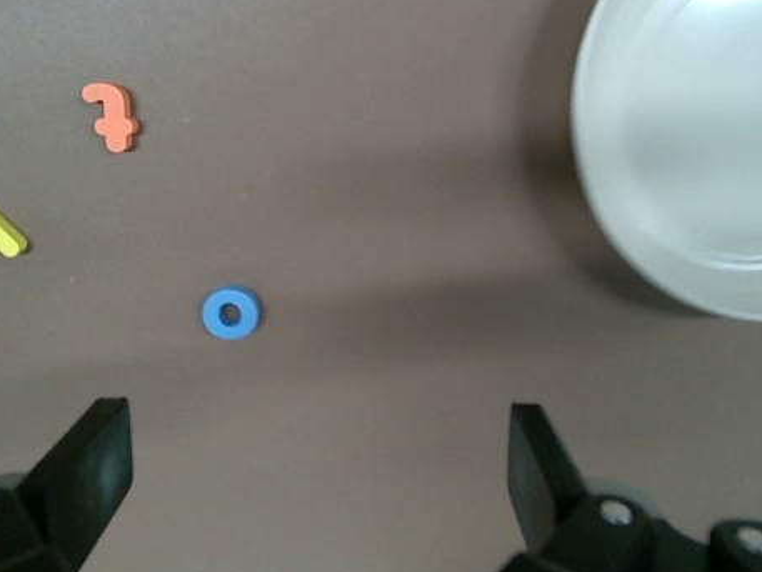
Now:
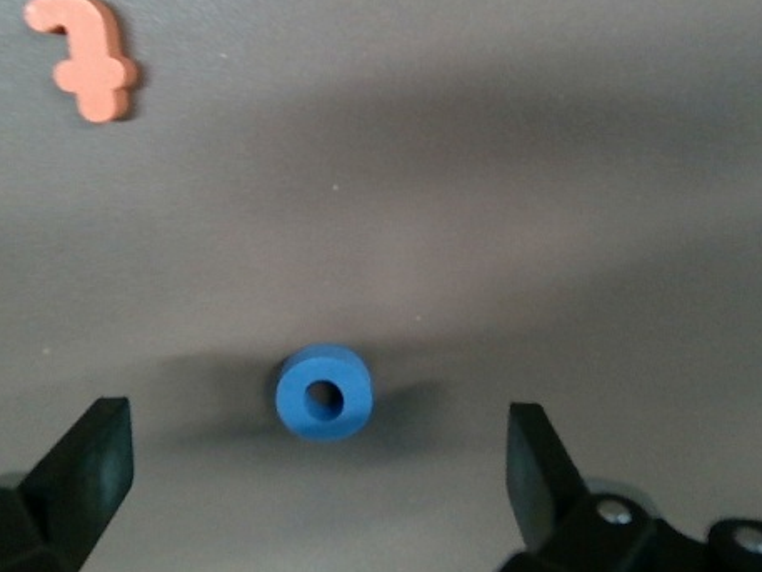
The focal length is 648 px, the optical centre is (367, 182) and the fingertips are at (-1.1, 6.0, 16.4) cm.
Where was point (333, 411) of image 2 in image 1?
[235, 321]
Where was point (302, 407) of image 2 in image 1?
[217, 318]
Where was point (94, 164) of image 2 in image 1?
[110, 174]
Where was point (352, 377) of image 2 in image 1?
[246, 302]
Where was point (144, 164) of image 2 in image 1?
[138, 176]
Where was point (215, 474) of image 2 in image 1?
[165, 356]
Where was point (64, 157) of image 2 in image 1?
[94, 169]
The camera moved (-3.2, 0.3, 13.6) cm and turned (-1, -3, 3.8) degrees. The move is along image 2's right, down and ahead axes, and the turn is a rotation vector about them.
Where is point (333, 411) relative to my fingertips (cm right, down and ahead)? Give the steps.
Match in image 1: (235, 321)
Lens distortion: small
Corrected for the turn = (235, 321) rotated by (1, 3, -3.8) degrees = (279, 315)
Shift in y = 315 - 411 = -96 px
Pixels from centre = 315 - 182 = 133 px
Depth = (focal length × move down - pixels from centre × move ahead) / shift = (648 × 0.3 - 133 × 13.6) / (-96) = (194.4 - 1808.8) / (-96) = -1614.4 / (-96) = 16.8 cm
Right of the camera = (x - centre x) × depth / focal length = (333 - 367) × 16.8 / 648 = -0.9 cm
Down from the camera = (y - centre y) × depth / focal length = (411 - 182) × 16.8 / 648 = 5.9 cm
Offset = (right, down, depth) - fingertips = (-0.9, 5.9, 16.8) - (-1.1, 6.0, 16.4) = (0.2, -0.1, 0.4) cm
Is that point where the fingertips would close? maybe
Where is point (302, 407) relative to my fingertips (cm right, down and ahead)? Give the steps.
Match in image 1: (217, 318)
Lens distortion: small
Corrected for the turn = (217, 318) rotated by (1, 3, -3.8) degrees = (262, 313)
Shift in y = 313 - 407 = -94 px
Pixels from centre = 313 - 182 = 131 px
Depth = (focal length × move down - pixels from centre × move ahead) / shift = (648 × 0.3 - 131 × 13.6) / (-94) = (194.4 - 1781.6) / (-94) = -1587.2 / (-94) = 16.9 cm
Right of the camera = (x - centre x) × depth / focal length = (302 - 367) × 16.9 / 648 = -1.7 cm
Down from the camera = (y - centre y) × depth / focal length = (407 - 182) × 16.9 / 648 = 5.9 cm
Offset = (right, down, depth) - fingertips = (-1.7, 5.9, 16.9) - (-1.1, 6.0, 16.4) = (-0.6, -0.1, 0.5) cm
Is that point where the fingertips would close? maybe
